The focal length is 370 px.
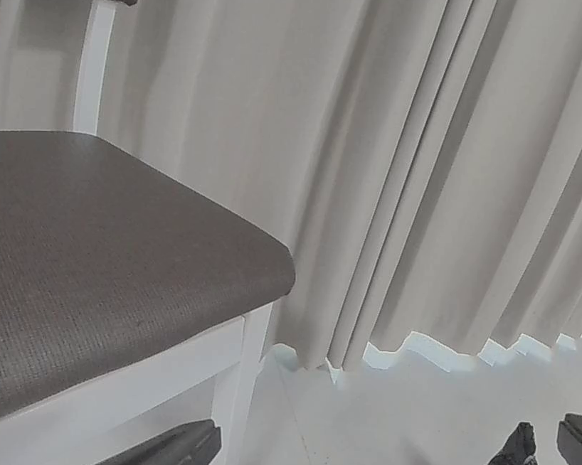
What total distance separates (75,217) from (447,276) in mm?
840

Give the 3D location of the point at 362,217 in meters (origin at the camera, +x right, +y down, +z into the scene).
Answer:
(0.125, -0.027, 0.643)

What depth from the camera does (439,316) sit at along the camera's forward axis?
920 millimetres

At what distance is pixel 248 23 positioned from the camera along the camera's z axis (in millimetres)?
519

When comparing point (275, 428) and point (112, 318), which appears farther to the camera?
point (275, 428)

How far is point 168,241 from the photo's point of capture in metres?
0.231

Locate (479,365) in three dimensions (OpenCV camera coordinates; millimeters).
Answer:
(528, 387, 922)

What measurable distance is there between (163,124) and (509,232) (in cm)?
77.2

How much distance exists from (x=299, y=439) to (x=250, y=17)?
70.3cm

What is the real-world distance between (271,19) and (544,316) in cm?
116.6

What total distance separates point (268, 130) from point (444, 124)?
1.013 ft

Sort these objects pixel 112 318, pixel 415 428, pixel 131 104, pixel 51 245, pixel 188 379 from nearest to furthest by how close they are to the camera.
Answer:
pixel 112 318 → pixel 51 245 → pixel 188 379 → pixel 131 104 → pixel 415 428

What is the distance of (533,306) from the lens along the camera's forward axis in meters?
0.903

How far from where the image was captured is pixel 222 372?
30.1 centimetres

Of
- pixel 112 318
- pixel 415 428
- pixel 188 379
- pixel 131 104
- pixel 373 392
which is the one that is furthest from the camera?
pixel 373 392

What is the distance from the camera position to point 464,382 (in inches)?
33.04

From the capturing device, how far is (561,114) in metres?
0.673

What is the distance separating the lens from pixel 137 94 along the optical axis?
57.3 cm

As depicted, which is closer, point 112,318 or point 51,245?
point 112,318

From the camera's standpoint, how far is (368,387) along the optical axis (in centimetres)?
77.2

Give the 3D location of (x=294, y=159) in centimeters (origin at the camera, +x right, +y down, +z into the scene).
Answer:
(0.5, -11.7, 59.3)

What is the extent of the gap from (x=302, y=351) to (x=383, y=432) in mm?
237

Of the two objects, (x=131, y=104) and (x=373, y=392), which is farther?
(x=373, y=392)
